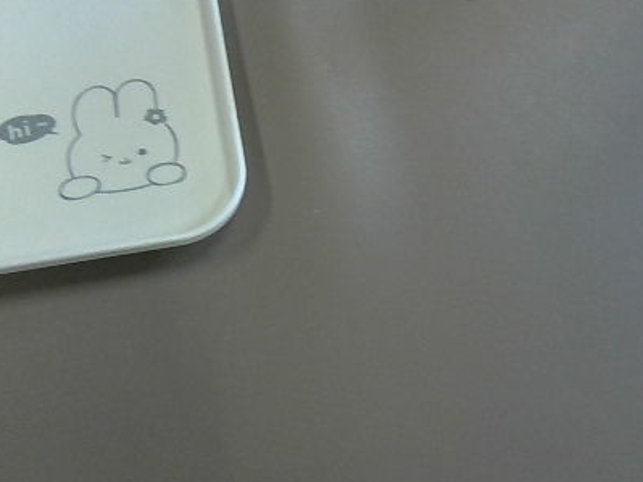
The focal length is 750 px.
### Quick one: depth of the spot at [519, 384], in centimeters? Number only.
32.2

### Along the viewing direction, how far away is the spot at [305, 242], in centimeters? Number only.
35.2

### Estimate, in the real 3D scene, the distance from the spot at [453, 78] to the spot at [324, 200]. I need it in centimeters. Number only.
9.7

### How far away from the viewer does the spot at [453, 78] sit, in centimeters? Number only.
38.6

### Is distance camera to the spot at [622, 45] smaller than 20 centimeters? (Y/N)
N

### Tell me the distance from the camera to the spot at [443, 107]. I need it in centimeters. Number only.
37.9

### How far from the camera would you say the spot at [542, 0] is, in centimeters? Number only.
40.5

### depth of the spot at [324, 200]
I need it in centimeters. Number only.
36.0

